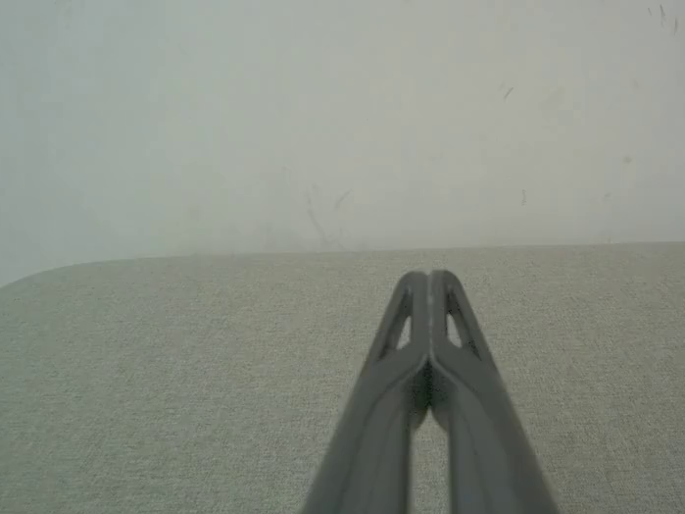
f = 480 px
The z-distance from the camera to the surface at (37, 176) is 67.8 cm.
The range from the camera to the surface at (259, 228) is 67.6 cm.
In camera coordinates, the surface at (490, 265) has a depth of 41.7 cm.
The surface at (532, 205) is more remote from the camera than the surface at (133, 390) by 26.6 cm.
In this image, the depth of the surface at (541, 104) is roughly 53.3 cm.
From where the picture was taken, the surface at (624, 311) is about 32.6 cm away.
